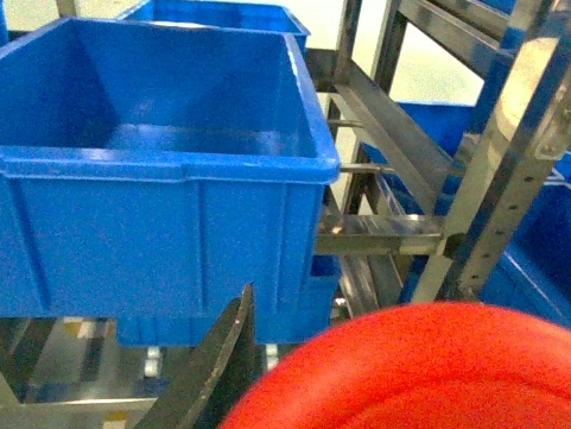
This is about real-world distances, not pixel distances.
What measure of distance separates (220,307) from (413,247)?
297 mm

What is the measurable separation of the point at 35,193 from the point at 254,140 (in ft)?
1.534

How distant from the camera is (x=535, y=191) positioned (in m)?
0.615

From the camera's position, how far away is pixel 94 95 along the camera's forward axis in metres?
0.773

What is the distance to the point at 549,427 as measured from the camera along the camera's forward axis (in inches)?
2.56

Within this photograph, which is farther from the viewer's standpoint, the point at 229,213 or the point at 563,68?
the point at 563,68

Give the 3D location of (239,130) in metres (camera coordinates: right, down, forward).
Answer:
(-0.079, -0.144, 0.823)

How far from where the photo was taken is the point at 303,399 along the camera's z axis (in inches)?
2.61

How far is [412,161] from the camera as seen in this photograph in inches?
31.27

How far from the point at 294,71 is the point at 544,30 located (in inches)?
10.70

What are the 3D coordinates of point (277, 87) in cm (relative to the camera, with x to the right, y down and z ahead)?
(-1.4, -21.0, 79.0)

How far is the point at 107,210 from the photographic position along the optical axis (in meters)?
0.373

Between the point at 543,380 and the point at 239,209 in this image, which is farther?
the point at 239,209

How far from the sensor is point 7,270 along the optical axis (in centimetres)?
40.2

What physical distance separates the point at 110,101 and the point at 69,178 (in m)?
0.474

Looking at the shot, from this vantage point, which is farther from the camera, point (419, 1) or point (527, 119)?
point (419, 1)

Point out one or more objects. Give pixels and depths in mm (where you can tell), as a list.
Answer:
- large red button (449, 402): 65 mm
- big blue container (118, 150)

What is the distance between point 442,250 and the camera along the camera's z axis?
635 millimetres
